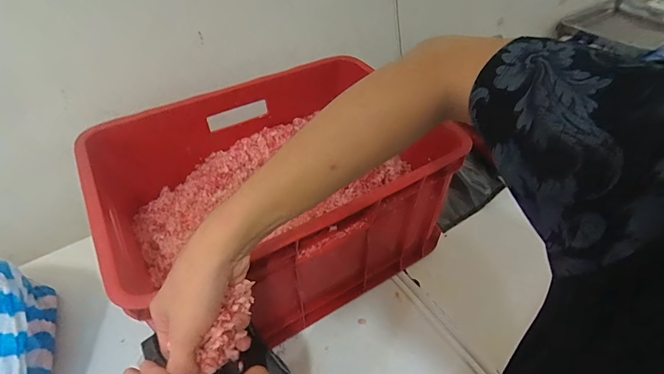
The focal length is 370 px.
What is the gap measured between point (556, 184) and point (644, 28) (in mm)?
1511

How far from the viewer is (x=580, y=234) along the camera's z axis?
11.39 inches

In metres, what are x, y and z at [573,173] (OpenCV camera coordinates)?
(0.180, -0.010, 0.273)

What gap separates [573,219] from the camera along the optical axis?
0.951 ft

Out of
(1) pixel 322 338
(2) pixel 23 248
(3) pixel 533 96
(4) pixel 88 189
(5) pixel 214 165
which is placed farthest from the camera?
(2) pixel 23 248

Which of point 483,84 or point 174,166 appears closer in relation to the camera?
point 483,84

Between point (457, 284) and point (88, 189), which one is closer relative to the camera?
point (88, 189)

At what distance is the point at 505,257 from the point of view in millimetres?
678

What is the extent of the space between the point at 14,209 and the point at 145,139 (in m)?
0.387

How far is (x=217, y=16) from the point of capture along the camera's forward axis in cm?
93.9

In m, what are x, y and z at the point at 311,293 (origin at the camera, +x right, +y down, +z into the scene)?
(-0.032, 0.164, 0.562)

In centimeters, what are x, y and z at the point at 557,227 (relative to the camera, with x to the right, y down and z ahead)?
(19.1, 3.4, 31.1)

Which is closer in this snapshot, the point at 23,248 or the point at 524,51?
the point at 524,51

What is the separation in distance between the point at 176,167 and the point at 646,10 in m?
1.657

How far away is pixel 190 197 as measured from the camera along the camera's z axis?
0.661 meters

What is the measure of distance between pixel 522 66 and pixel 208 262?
0.294m

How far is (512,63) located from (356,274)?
1.293 ft

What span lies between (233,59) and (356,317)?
757mm

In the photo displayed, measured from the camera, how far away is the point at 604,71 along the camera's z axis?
0.252m

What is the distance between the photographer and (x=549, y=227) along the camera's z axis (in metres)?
0.322

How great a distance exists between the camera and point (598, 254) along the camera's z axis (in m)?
0.279

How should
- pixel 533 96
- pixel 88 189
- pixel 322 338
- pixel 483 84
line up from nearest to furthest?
pixel 533 96 < pixel 483 84 < pixel 88 189 < pixel 322 338

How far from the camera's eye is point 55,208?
0.789m
